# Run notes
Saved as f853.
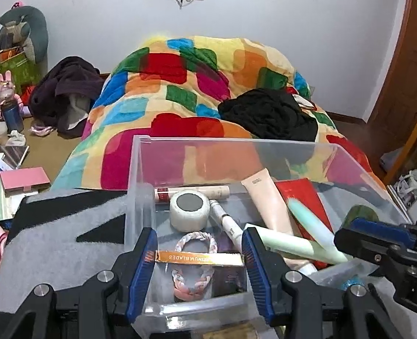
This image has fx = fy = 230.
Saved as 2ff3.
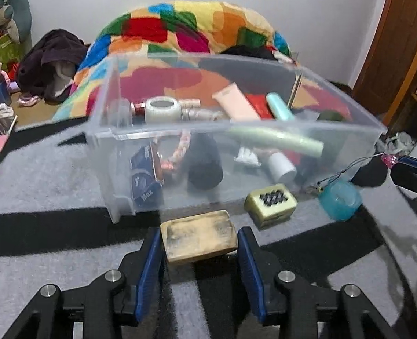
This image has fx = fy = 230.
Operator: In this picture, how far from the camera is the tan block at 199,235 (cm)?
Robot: 11.6 cm
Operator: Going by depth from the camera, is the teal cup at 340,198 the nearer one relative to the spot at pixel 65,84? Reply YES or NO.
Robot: YES
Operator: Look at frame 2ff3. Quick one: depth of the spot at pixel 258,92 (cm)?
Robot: 28.8 cm
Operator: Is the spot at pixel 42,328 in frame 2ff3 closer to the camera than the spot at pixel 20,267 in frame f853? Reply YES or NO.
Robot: YES
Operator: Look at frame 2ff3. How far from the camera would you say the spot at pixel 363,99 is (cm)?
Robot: 187.1 cm
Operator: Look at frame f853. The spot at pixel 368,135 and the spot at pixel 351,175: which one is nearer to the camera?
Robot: The spot at pixel 351,175
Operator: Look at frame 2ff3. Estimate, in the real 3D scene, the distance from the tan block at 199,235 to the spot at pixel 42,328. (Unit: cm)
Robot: 8.8 cm
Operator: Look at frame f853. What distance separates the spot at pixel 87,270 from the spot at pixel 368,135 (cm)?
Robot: 257.1 cm
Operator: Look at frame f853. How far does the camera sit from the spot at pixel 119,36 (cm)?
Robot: 131.1 cm
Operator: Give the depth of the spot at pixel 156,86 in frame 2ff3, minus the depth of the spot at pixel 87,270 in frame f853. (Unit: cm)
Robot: 9.0 cm
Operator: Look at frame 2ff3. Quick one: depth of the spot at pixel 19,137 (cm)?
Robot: 20.2 cm
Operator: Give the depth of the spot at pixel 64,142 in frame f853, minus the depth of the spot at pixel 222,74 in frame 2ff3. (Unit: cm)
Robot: 43.8 cm
